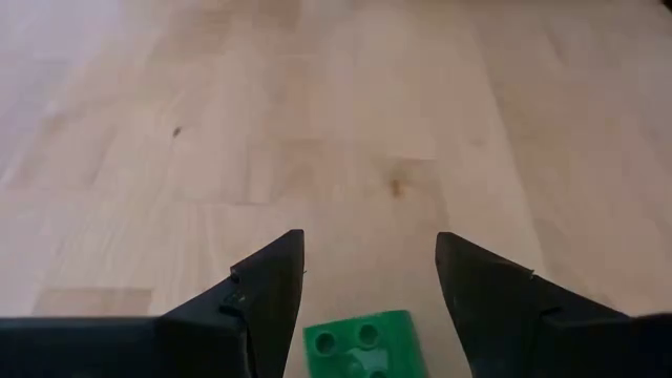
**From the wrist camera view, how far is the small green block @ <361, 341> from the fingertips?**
1.5 inches

